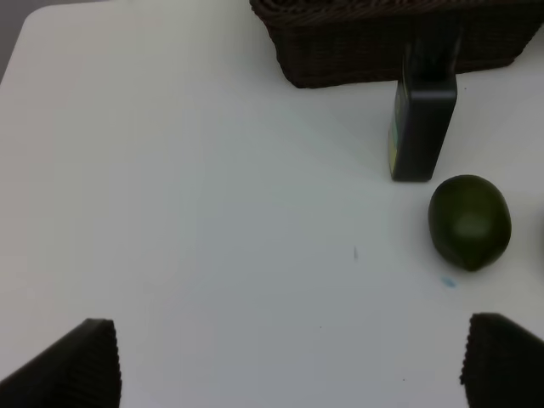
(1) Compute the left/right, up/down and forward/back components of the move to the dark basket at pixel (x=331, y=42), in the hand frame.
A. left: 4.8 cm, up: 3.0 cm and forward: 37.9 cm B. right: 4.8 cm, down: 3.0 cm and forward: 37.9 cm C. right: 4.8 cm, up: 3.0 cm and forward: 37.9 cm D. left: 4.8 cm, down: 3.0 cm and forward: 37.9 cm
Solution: C.
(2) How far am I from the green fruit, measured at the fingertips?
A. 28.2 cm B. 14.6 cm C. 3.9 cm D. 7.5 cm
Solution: A.
